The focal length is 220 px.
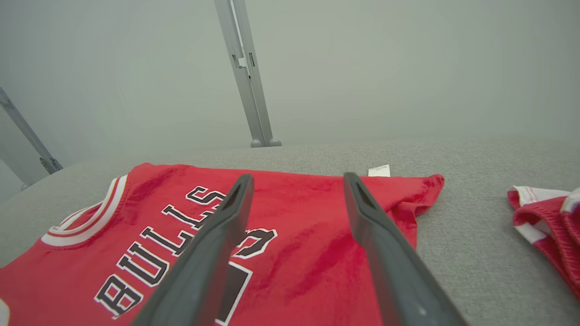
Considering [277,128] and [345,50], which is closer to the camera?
[345,50]

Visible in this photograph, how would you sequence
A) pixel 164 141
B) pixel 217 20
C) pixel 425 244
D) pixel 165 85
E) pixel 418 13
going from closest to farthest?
pixel 425 244 → pixel 418 13 → pixel 217 20 → pixel 165 85 → pixel 164 141

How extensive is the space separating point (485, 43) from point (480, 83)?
96mm

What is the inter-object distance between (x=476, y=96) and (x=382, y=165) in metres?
0.49

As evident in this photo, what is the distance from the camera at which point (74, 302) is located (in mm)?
199

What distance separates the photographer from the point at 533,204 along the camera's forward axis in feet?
0.62

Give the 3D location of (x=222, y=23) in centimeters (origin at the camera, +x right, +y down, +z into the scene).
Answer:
(-17.7, -36.9, 58.6)

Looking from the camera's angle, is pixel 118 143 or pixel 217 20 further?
pixel 118 143

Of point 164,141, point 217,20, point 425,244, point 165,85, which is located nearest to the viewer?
point 425,244

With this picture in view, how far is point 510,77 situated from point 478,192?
506 mm

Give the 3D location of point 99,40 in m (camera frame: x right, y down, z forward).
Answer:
(-0.588, -0.375, 0.664)

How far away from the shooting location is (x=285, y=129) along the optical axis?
2.376ft

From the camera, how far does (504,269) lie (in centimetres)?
17.3

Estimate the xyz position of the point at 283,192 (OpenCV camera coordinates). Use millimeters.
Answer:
(-7, 36, 267)

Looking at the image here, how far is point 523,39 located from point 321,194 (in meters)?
0.65

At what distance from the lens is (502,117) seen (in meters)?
0.58

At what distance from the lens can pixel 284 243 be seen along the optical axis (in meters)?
0.21

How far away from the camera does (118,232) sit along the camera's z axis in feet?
0.85

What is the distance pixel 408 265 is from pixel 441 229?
0.612 ft

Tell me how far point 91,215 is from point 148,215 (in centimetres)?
7.4

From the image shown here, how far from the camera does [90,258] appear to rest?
0.23m

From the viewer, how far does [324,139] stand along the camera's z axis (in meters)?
0.72

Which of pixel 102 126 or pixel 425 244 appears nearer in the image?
pixel 425 244
